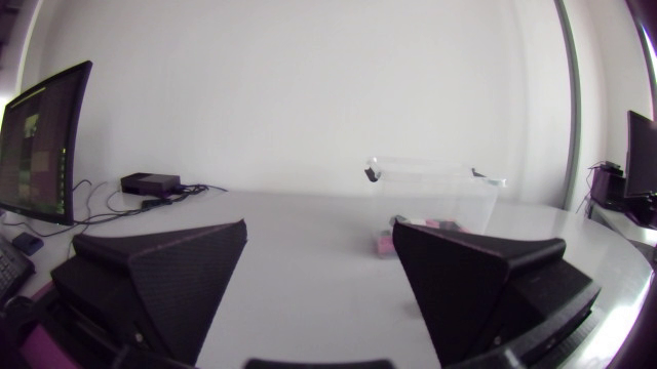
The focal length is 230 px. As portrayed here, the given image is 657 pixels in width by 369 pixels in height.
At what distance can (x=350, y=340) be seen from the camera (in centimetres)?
22.7

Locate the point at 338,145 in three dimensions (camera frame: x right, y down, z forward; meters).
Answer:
(0.065, -0.075, 0.782)

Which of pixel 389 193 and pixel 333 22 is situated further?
pixel 333 22

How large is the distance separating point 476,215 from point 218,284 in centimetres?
47.0

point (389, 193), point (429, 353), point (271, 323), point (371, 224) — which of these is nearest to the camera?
point (429, 353)

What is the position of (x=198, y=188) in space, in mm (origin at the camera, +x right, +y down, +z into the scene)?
(-438, 77, 768)

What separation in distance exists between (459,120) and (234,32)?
899 millimetres

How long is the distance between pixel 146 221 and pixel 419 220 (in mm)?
647

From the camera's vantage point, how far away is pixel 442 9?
673mm

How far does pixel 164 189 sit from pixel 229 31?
0.61 metres

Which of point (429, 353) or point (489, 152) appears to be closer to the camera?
point (429, 353)

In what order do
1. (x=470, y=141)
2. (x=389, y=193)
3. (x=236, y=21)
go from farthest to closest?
(x=470, y=141) > (x=236, y=21) > (x=389, y=193)

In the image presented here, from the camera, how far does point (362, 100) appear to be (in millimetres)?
753

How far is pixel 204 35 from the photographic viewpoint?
70.1 cm

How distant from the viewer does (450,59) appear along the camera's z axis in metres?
0.72

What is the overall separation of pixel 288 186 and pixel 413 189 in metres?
0.51

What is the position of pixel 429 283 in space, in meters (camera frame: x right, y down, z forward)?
(0.039, 0.041, 0.068)

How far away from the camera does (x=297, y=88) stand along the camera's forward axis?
2.447 feet

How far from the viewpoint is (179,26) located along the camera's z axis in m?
0.69

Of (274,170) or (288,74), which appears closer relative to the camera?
(288,74)

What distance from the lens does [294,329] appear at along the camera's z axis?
9.63 inches

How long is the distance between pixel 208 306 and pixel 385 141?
77.5 centimetres

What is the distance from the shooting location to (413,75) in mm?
732
